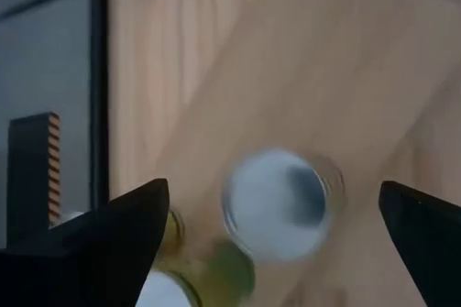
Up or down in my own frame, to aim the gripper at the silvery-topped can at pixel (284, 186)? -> down
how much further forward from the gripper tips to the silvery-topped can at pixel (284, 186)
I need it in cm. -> 6.2 cm
